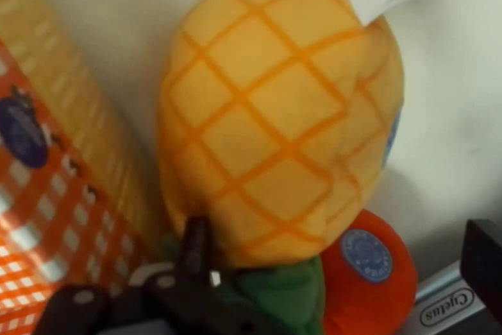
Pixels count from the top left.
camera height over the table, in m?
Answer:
It's 0.192 metres up.
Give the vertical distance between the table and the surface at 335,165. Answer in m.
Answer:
It's 0.072 metres up.
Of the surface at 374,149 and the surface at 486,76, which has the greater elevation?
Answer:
The surface at 374,149 is higher.
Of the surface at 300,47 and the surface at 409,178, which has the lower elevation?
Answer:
The surface at 409,178 is lower.
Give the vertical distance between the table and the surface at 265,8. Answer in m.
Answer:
Its height is 0.046 metres.
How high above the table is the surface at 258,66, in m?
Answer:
Its height is 0.058 metres.
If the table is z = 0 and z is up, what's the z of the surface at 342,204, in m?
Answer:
Its height is 0.072 metres.
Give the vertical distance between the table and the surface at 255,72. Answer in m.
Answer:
It's 0.058 metres up.
